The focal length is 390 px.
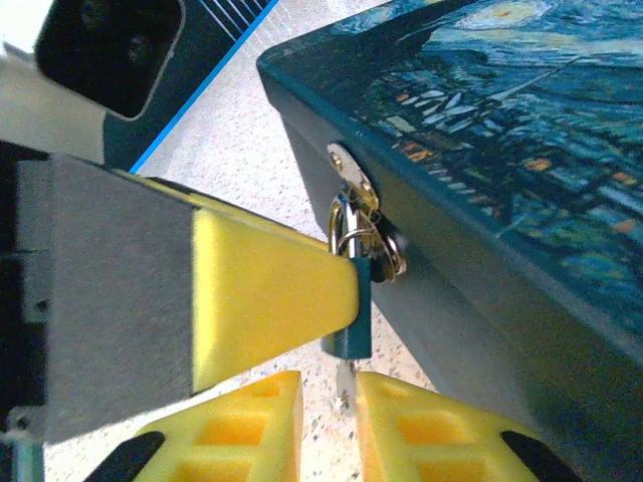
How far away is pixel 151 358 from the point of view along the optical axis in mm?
75

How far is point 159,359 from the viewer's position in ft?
0.246

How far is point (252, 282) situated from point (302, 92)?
5.9 cm

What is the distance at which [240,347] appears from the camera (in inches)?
3.01

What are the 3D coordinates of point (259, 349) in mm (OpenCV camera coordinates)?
(-13, 21, 79)

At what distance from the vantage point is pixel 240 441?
7.3cm

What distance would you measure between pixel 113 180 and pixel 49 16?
5.5 cm

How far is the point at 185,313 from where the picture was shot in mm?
74

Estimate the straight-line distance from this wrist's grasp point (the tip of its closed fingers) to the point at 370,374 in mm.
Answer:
12

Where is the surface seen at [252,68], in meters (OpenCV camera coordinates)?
(-0.093, -0.232, 0.515)

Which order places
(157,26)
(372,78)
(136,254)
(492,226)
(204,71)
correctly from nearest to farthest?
(492,226), (136,254), (372,78), (157,26), (204,71)

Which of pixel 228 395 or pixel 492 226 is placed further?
pixel 228 395

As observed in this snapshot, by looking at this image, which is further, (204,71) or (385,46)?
(204,71)

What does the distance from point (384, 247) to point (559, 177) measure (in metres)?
0.047

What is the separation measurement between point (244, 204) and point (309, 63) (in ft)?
0.730

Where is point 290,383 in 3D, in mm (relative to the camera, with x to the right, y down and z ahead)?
(-7, 29, 82)

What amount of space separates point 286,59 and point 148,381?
0.341 feet

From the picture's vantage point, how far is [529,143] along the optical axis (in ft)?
0.204

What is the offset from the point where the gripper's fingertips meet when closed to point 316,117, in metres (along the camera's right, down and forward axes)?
(-0.003, -0.067, 0.009)

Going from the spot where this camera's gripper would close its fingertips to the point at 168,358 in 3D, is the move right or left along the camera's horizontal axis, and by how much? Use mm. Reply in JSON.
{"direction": "left", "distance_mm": 31}

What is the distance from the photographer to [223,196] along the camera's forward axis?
364mm

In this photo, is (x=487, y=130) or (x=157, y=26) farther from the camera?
(x=157, y=26)

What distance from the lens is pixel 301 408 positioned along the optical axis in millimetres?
87

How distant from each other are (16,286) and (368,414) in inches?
3.18

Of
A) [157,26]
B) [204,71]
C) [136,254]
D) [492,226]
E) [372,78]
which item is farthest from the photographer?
[204,71]

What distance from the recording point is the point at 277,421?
6.7 centimetres

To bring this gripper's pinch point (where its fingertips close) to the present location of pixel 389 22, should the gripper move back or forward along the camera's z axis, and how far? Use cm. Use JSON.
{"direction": "forward", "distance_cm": 3.6}
